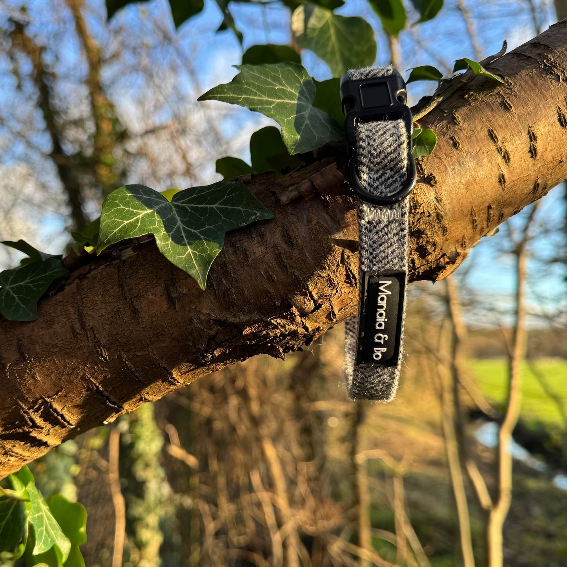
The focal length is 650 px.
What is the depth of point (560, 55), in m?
0.25
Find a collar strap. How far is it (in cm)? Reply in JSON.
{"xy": [379, 226], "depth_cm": 21.3}
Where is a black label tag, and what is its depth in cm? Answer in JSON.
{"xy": [381, 318], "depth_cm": 22.5}
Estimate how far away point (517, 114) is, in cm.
24.1
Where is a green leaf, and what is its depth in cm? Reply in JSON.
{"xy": [181, 220], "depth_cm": 22.9}
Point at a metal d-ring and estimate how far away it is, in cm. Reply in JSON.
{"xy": [383, 197], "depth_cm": 21.0}
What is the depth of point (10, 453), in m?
0.25
